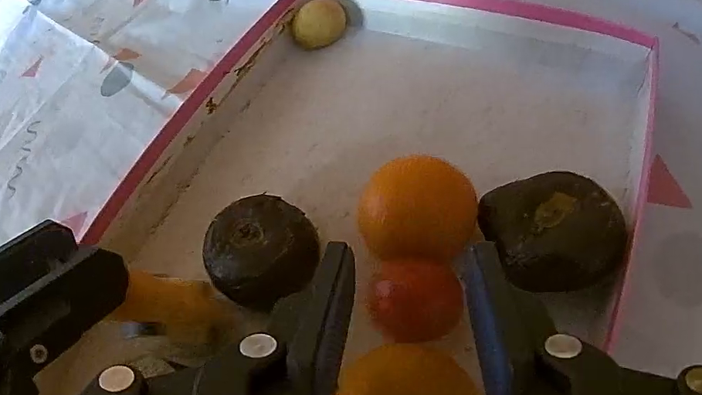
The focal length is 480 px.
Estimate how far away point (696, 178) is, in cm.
17.5
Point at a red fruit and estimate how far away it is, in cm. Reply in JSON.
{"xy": [416, 296], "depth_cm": 13.5}
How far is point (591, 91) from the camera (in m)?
0.205
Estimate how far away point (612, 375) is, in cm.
7.0
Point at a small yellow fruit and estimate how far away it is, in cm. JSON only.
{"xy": [321, 24], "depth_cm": 24.1}
